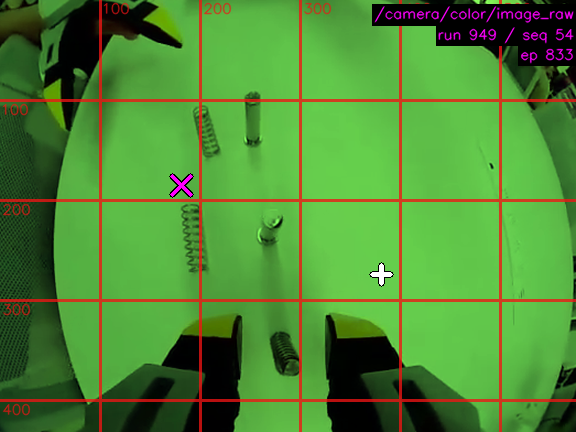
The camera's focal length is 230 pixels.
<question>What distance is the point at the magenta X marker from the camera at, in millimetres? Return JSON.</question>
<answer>{"value_mm": 184}</answer>
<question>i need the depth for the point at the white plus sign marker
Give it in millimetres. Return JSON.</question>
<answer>{"value_mm": 189}</answer>
